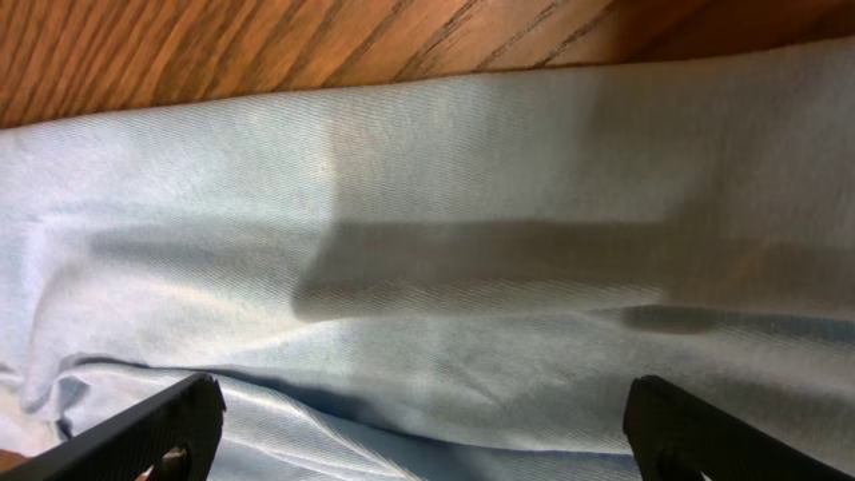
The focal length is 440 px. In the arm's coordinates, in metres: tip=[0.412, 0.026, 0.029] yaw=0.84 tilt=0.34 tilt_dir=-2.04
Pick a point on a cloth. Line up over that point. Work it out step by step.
Cloth: at (432, 253)
Where the gripper would land: (464, 302)
Error right in the picture ~ -0.011 m
Error up in the picture ~ 0.015 m
Picture right, in the arm's axes = (cos(yaw), sin(yaw)) = (cos(0.84), sin(0.84)) = (0.667, 0.745)
Picture up, in the arm's axes = (-sin(yaw), cos(yaw)) = (-0.745, 0.667)
Move = error right * picture right + error up * picture up = -0.011 * (0.667, 0.745) + 0.015 * (-0.745, 0.667) = (-0.019, 0.002) m
Target = tip + move = (0.412, 0.026) + (-0.019, 0.002) = (0.393, 0.028) m
Distance to move = sqrt((-0.019)**2 + 0.002**2) = 0.019 m
Lined up to begin with (within 0.02 m)? 0.019 < 0.02, so yes
